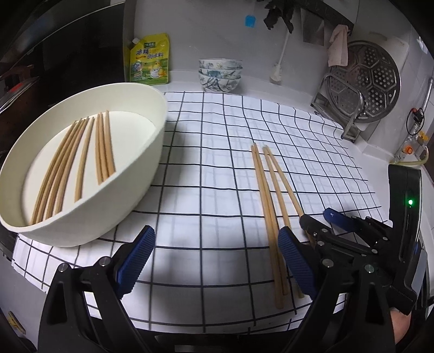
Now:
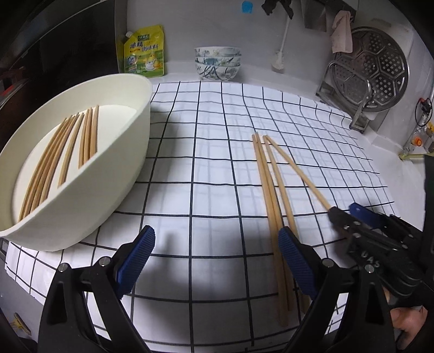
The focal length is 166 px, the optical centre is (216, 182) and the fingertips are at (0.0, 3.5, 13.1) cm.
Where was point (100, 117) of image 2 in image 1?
[111, 122]
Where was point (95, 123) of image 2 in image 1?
[107, 129]
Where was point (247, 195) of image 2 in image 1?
[247, 198]
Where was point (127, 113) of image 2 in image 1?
[138, 121]
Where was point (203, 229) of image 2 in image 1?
[211, 226]
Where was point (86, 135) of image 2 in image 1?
[100, 140]
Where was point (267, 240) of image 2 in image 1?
[264, 236]
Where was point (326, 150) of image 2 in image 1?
[317, 159]
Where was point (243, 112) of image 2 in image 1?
[243, 123]
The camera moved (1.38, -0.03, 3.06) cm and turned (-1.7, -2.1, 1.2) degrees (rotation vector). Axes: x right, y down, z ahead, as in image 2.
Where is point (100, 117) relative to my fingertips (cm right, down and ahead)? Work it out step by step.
Match in image 1: (111, 122)
Lens distortion: too large to triangulate
Depth by eye ≈ 21.1 cm
Right of the camera ≈ -19.4 cm
Down from the camera ≈ -10.8 cm
Offset = (right, down, depth) − fingertips = (-19.4, -10.8, 21.1) − (0.0, 3.5, 13.1) = (-19.4, -14.3, 8.0) cm
Between the fingers? no
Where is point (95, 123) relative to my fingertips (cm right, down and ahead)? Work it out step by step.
Match in image 1: (107, 129)
Lens distortion: too large to triangulate
Depth by eye ≈ 19.2 cm
Right of the camera ≈ -18.6 cm
Down from the camera ≈ -8.9 cm
Offset = (right, down, depth) − fingertips = (-18.6, -8.9, 19.2) − (0.0, 3.5, 13.1) = (-18.6, -12.4, 6.1) cm
Between the fingers? no
